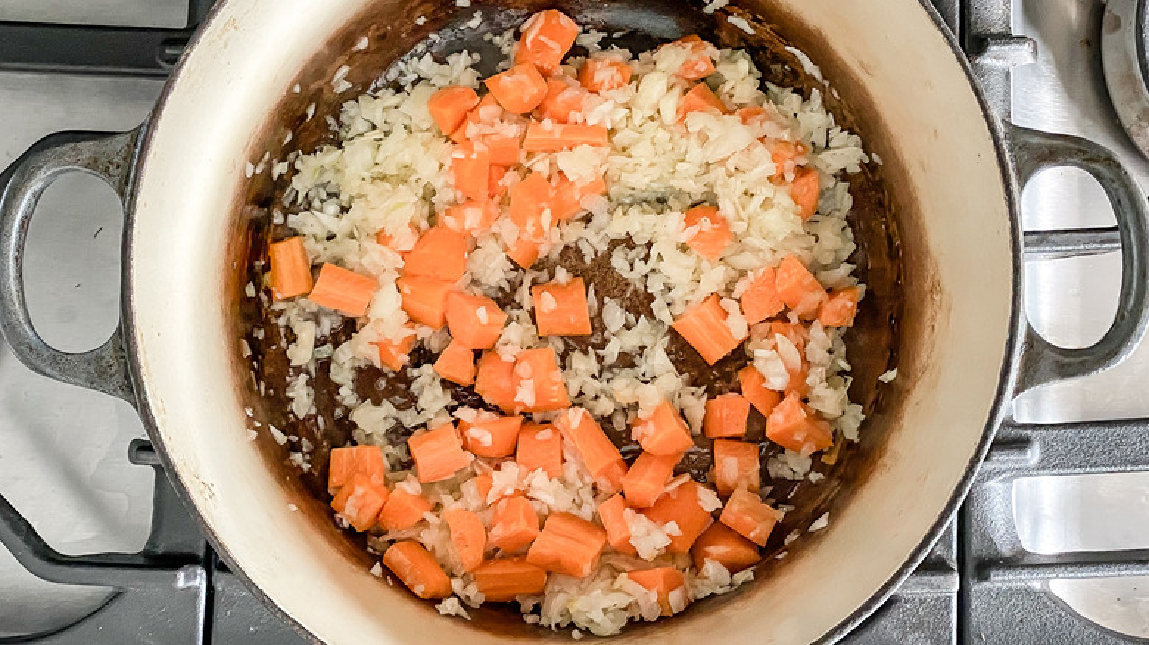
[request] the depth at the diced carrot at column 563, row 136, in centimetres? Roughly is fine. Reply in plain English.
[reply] The z-distance from the camera to the diced carrot at column 563, row 136 is 44 centimetres.
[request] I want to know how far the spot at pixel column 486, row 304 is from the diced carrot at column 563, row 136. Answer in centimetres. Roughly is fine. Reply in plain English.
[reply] The direct distance between the spot at pixel column 486, row 304 and the diced carrot at column 563, row 136 works out to 6 centimetres.
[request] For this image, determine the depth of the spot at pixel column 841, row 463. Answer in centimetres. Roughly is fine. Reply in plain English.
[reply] The estimated depth of the spot at pixel column 841, row 463 from the camera is 44 centimetres.
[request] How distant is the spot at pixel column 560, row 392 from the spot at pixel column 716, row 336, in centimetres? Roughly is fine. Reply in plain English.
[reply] The real-world distance between the spot at pixel column 716, row 336 and the spot at pixel column 560, row 392 is approximately 6 centimetres.
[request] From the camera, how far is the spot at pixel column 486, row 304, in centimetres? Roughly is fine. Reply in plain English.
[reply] Along the camera's viewing axis, the spot at pixel column 486, row 304 is 44 centimetres out.
